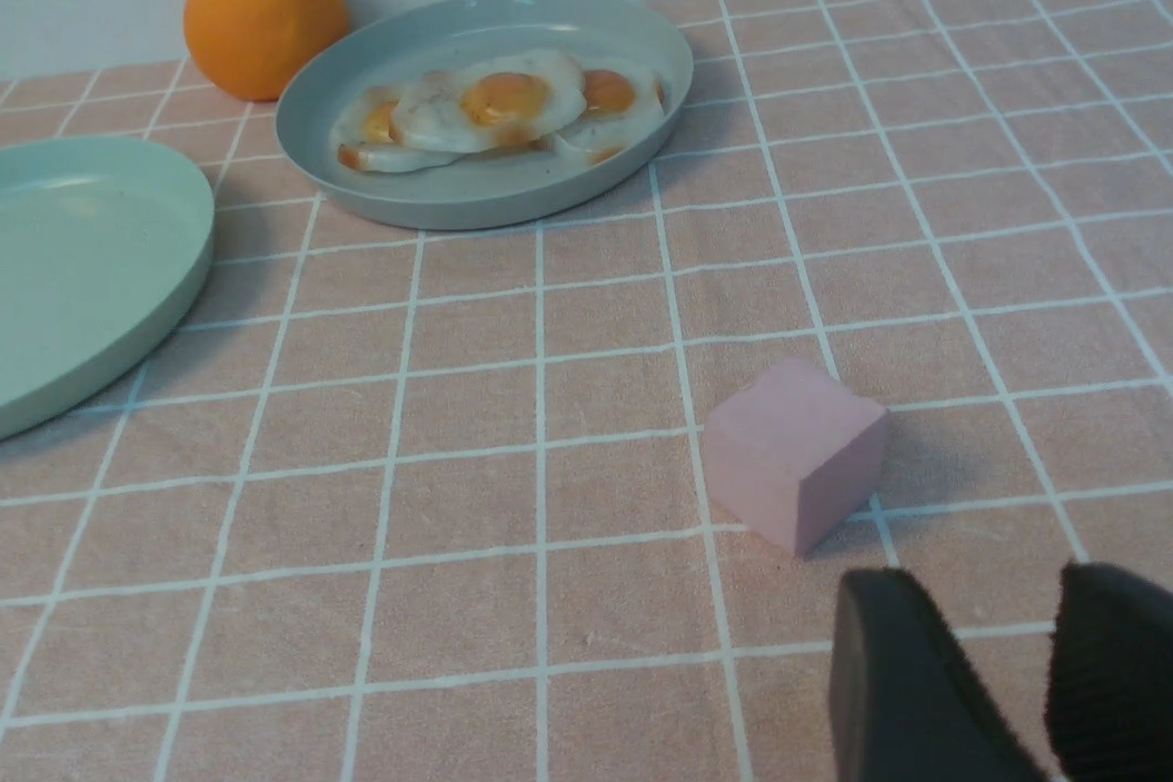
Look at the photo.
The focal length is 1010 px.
The width of the matte pink block is 5.1 cm.
